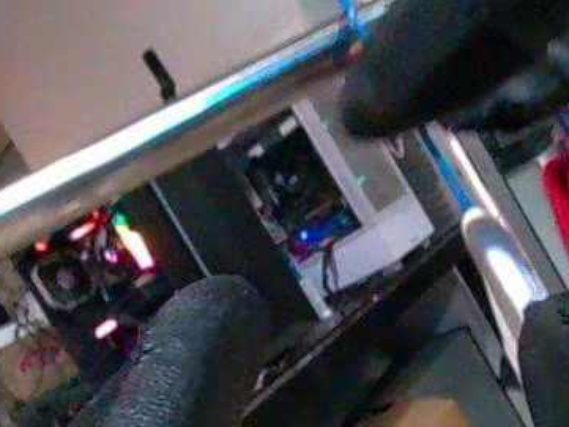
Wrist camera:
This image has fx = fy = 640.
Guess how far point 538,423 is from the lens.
approx. 9.2 cm
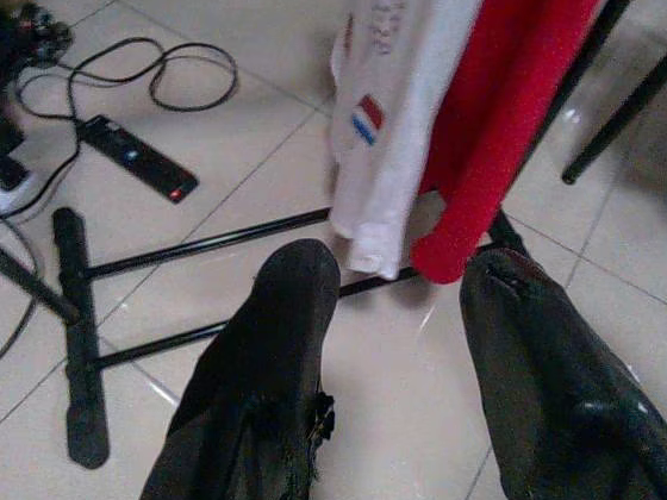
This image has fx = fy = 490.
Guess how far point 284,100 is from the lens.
approx. 99.6 cm
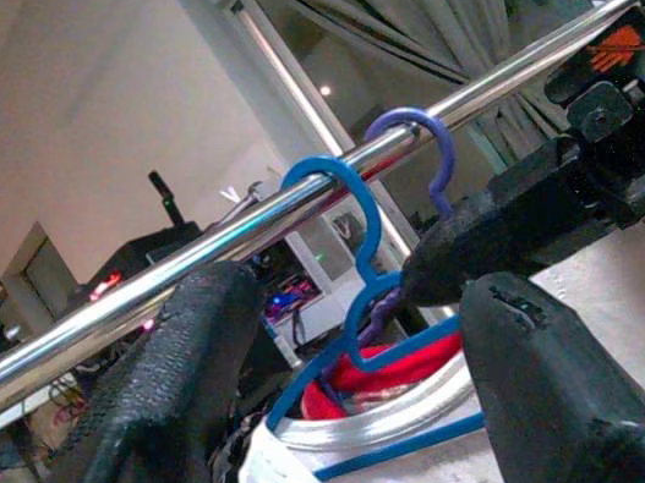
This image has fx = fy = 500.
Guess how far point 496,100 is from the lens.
approx. 29.2 cm
